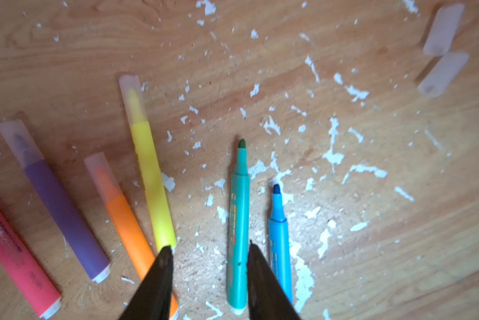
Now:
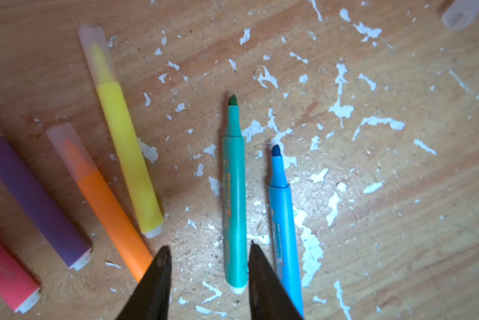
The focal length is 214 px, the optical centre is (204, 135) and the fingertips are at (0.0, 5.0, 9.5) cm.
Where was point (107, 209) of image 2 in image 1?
[128, 230]
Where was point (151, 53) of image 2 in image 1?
[176, 98]
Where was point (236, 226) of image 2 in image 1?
[238, 252]
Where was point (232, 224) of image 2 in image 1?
[236, 250]
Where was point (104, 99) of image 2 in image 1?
[135, 136]
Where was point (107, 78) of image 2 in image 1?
[139, 118]
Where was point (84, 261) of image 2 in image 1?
[104, 275]
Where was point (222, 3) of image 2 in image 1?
[237, 62]
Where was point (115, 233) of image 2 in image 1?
[133, 251]
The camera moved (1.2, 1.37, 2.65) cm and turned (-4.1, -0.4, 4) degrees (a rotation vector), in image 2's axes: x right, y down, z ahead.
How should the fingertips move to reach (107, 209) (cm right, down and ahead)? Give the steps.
Match in image 1: (128, 230)
Lens distortion: small
Without the rotation = (128, 230) rotated by (4.1, 0.4, -4) degrees = (138, 217)
Disparity in x = 138 - 107 = 31 px
Pixels from centre = 138 - 204 = -66 px
Depth = (focal length * move right - pixels from centre * move ahead) / disparity = (214 * 1.2 - (-66) * 2.65) / 31 = (256.8 - (-174.9)) / 31 = 431.7 / 31 = 13.9 cm
Right of the camera ≈ -6.3 cm
Down from the camera ≈ 4.5 cm
Offset = (right, down, depth) - fingertips = (-6.3, 4.5, 13.9) - (0.0, 5.0, 9.5) = (-6.3, -0.5, 4.4) cm
If I closed now, would that point be between the fingertips? no
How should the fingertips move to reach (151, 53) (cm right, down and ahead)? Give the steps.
Match in image 1: (176, 98)
Lens distortion: small
Without the rotation = (176, 98) rotated by (4.1, 0.4, -4) degrees = (174, 84)
Disparity in y = 84 - 53 = 31 px
Pixels from centre = 84 - 135 = -51 px
Depth = (focal length * move down - pixels from centre * move ahead) / disparity = (214 * 1.37 - (-51) * 2.65) / 31 = (293.18 - (-135.15)) / 31 = 428.33 / 31 = 13.8 cm
Right of the camera ≈ -3.4 cm
Down from the camera ≈ -5.0 cm
Offset = (right, down, depth) - fingertips = (-3.4, -5.0, 13.8) - (0.0, 5.0, 9.5) = (-3.4, -10.0, 4.3) cm
If I closed now, would that point be between the fingertips? no
